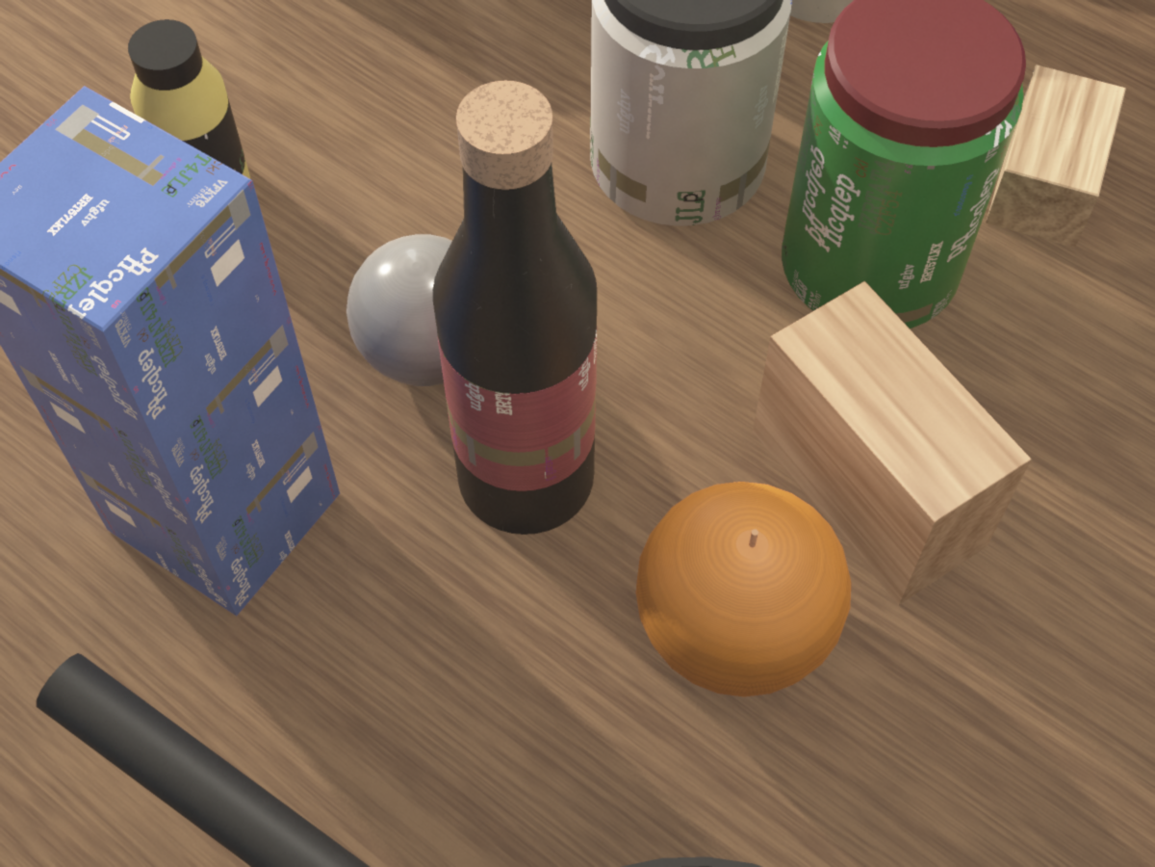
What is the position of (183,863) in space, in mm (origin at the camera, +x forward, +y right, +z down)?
(601, -152, 165)

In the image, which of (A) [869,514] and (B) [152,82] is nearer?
(A) [869,514]

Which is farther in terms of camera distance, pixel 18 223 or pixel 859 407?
pixel 859 407

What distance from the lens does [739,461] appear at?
690 millimetres

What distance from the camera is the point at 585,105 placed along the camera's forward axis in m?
0.794

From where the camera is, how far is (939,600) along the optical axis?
25.84 inches

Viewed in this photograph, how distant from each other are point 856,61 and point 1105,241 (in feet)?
0.670

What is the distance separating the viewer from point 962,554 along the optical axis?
65.3cm

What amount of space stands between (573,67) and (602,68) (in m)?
0.121

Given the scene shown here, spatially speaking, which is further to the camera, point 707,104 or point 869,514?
point 707,104

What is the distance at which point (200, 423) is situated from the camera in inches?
21.51

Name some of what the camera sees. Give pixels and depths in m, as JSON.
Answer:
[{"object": "bottle", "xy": [516, 323], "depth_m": 0.542}, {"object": "box", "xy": [161, 345], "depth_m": 0.500}]

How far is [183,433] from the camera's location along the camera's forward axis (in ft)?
1.770

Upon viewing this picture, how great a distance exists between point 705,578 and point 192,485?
0.191m

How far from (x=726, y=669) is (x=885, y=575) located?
0.102 meters

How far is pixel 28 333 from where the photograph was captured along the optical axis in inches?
20.35

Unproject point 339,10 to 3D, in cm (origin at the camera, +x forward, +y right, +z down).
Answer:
(82.8, -12.6, -22.4)

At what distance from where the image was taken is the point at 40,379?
21.67 inches
